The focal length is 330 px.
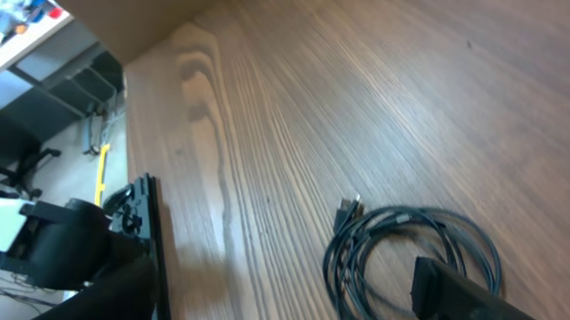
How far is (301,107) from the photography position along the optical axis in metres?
0.466

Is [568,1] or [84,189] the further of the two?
[84,189]

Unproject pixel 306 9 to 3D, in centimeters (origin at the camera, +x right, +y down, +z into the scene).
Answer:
(4.0, -27.0, 57.4)

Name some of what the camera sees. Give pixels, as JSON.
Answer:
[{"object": "cables", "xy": [393, 250]}]

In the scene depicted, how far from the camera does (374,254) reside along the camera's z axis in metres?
0.327

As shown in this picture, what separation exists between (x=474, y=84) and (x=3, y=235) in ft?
1.663

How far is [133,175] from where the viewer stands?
56.3 cm

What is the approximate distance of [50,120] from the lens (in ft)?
8.045

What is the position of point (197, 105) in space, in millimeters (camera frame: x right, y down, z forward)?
(-156, -98, 577)

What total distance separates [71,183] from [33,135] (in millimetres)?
676

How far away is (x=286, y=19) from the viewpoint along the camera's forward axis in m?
0.584

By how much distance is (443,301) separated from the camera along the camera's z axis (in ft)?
0.259

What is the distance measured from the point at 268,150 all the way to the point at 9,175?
9.323 feet

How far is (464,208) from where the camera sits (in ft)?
1.021

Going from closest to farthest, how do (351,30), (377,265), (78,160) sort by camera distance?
(377,265) → (351,30) → (78,160)

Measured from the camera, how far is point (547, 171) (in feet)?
0.967

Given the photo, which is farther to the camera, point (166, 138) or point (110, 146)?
point (110, 146)

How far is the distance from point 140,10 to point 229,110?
1.239 feet
